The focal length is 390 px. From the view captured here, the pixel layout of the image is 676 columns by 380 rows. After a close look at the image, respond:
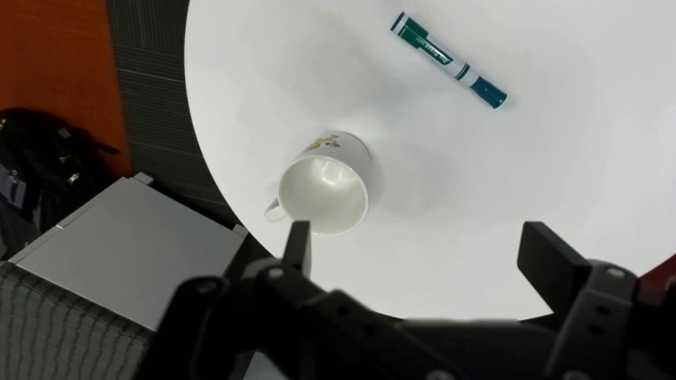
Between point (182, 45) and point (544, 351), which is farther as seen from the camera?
point (182, 45)

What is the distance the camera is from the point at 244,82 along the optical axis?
16.74 inches

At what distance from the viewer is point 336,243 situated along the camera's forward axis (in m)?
0.52

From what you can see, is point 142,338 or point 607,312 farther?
point 142,338

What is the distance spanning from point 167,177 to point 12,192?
0.47 metres

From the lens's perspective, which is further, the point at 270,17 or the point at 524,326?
the point at 270,17

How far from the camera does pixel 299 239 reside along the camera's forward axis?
139 millimetres

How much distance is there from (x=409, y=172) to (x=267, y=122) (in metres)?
0.17

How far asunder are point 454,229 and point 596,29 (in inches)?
9.83

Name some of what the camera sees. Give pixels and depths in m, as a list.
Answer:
- mug [324,192]: 0.481 m

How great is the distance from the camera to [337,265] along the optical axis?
541mm

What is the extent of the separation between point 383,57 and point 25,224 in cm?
153.6

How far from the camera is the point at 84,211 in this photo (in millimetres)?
1136

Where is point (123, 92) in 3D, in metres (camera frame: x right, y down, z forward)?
(-0.695, -0.316, 1.236)

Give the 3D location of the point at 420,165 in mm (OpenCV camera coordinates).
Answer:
(91, -30, 444)

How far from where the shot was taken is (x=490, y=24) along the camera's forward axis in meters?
0.36

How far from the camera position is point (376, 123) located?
1.401ft

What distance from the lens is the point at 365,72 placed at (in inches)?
15.79
